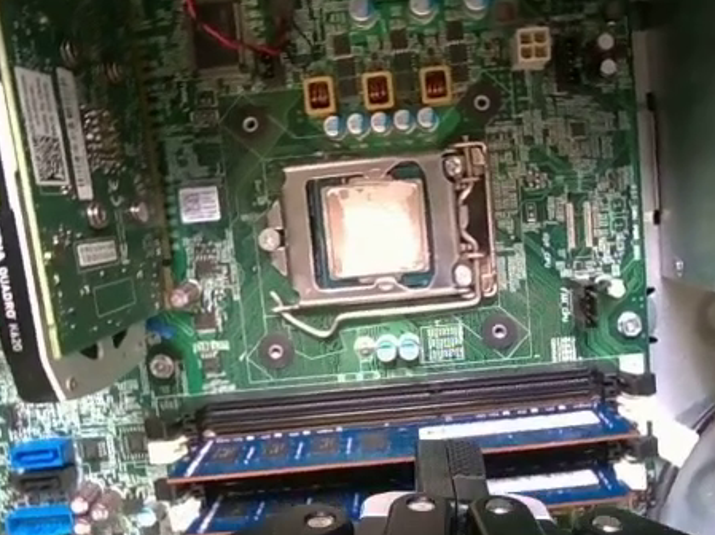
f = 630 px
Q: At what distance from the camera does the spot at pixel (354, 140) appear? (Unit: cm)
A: 20.3
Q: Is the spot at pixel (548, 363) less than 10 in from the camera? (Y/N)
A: Y.
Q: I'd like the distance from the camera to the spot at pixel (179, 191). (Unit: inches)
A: 8.3
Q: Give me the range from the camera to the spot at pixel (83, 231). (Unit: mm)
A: 159
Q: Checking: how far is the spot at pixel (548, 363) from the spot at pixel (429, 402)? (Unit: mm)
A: 42
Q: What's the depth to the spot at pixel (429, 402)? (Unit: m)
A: 0.205
